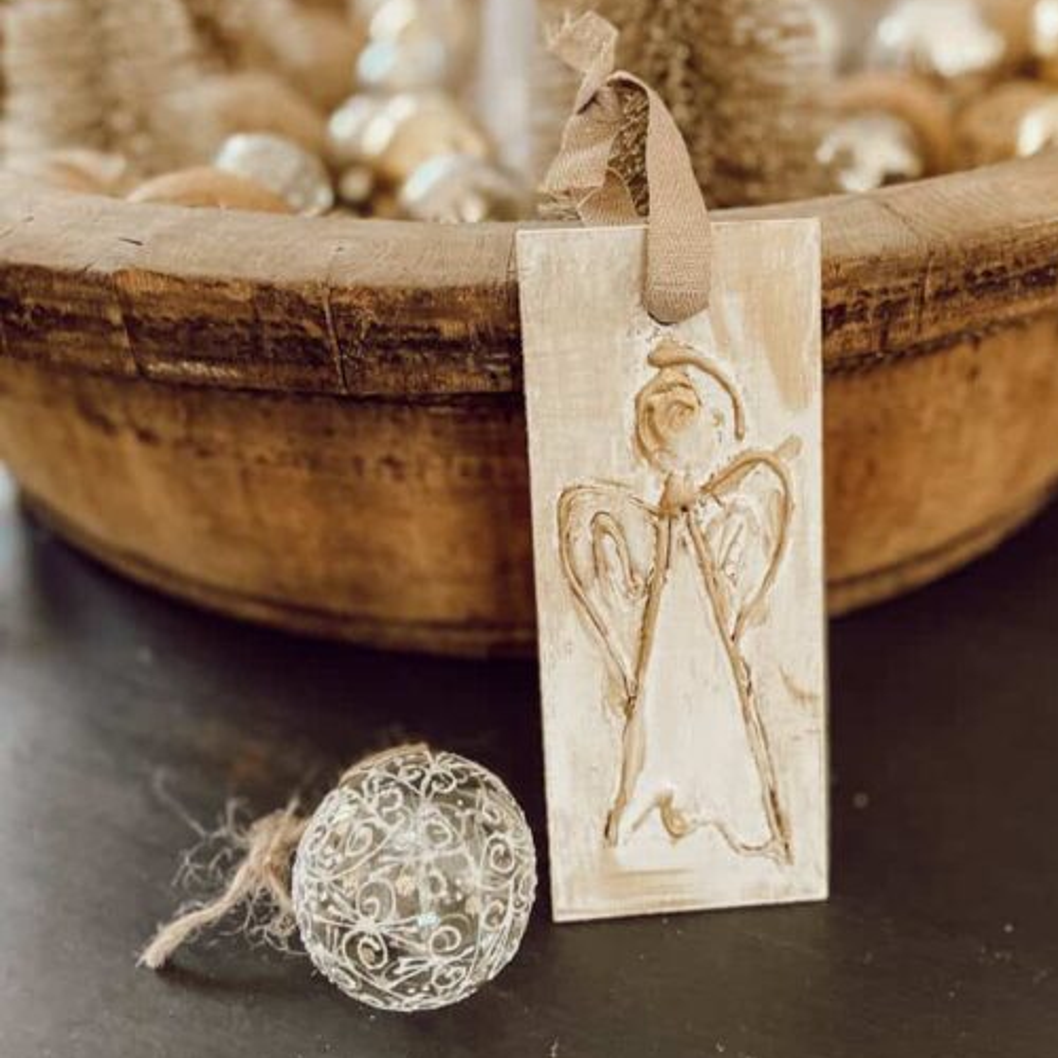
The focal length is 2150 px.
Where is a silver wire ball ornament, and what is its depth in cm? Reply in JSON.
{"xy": [413, 881], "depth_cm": 40.5}
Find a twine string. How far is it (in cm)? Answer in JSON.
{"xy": [240, 887], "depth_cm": 43.8}
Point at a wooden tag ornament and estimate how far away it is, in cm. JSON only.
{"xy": [676, 527], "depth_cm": 42.5}
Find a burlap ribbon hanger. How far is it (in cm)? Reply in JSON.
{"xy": [610, 185], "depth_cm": 42.7}
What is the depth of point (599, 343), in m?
0.412
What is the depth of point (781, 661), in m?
0.437
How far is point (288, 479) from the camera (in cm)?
46.6
